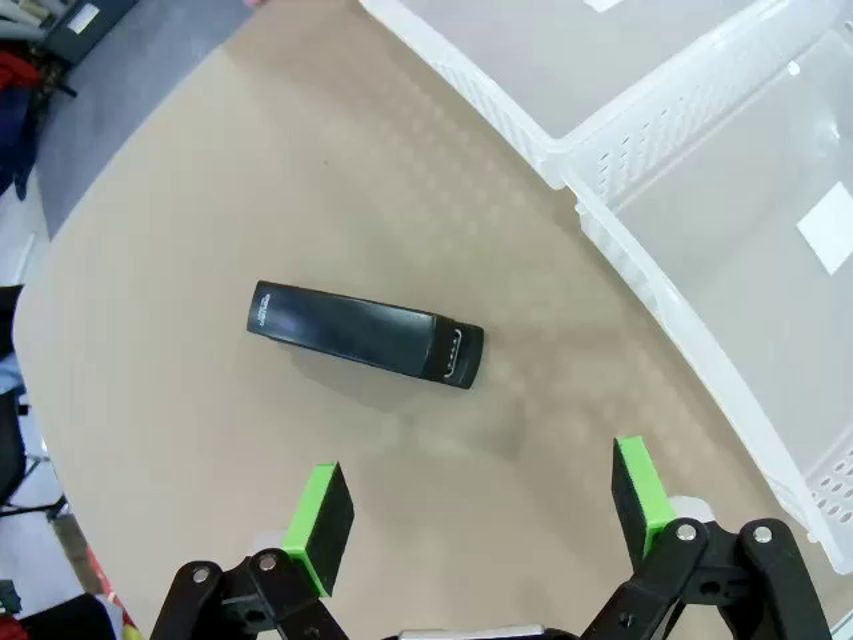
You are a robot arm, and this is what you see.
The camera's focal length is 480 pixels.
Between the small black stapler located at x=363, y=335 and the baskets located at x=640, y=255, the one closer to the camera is the baskets.
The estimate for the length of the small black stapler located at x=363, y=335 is 12.0 cm.
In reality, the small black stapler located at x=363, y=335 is 2.7 cm wide.
